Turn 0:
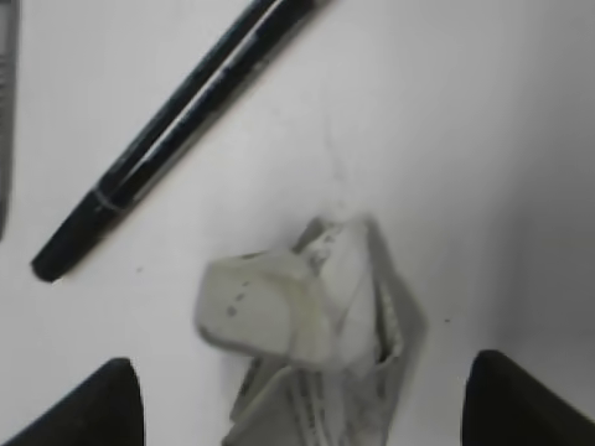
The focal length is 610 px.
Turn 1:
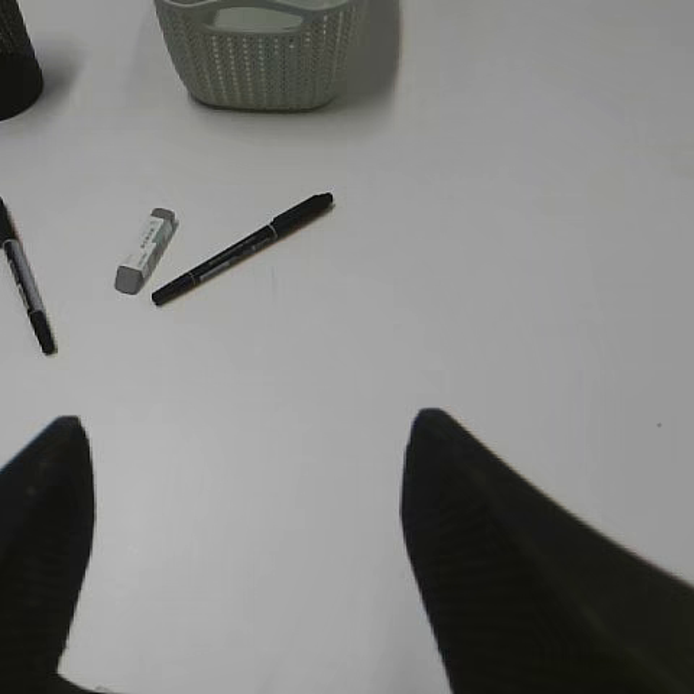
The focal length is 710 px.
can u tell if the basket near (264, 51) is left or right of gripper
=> Right.
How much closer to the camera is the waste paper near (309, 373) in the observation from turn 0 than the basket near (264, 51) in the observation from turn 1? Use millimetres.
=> 346mm.
